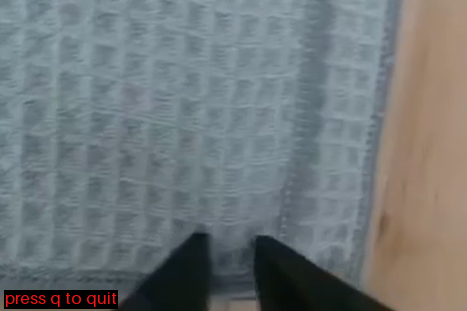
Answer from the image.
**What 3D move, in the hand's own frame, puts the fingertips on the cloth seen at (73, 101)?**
The cloth seen at (73, 101) is 0.035m left, 0.042m up and 0.008m back.

